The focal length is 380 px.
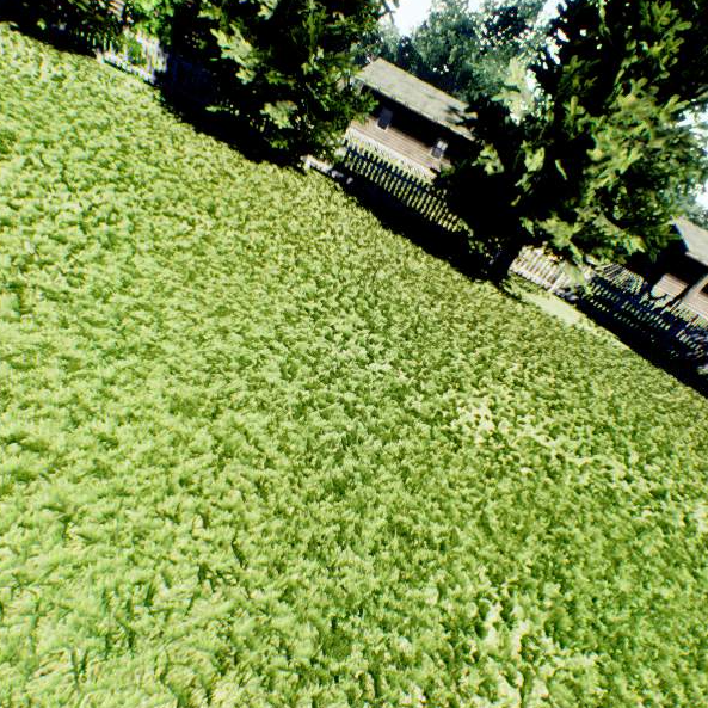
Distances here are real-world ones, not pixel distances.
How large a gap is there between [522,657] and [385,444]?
1726 mm

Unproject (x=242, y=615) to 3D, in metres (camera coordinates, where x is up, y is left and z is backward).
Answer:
(-1.36, 0.57, -2.02)

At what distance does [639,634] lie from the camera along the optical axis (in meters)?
2.95

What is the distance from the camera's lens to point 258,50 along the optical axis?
8.90 meters

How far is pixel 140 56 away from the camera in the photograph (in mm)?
12299

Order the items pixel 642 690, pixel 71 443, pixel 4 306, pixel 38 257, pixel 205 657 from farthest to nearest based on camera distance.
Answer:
pixel 38 257 > pixel 4 306 > pixel 642 690 > pixel 71 443 > pixel 205 657

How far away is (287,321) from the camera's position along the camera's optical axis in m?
4.42

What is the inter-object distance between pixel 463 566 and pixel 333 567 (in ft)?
3.48

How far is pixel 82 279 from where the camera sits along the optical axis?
3619mm

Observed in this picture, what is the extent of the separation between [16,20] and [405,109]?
989 inches

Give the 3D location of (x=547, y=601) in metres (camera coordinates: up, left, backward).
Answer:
(-1.88, -1.48, -2.89)

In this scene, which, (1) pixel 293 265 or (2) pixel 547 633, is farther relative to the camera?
(1) pixel 293 265

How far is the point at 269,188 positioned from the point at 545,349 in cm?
708

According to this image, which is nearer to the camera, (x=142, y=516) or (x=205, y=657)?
(x=205, y=657)

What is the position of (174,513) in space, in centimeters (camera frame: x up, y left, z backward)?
(-89, 100, -218)

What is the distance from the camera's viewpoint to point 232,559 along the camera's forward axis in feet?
7.31

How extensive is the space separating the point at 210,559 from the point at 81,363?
1681 millimetres

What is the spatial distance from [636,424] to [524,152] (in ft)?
19.4

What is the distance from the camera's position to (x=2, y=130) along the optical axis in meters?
5.28

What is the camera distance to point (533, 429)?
5005mm

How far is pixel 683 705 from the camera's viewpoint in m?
2.63

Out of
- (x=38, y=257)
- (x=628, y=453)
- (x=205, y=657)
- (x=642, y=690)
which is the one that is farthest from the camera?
(x=628, y=453)

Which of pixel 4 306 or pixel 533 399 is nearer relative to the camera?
pixel 4 306
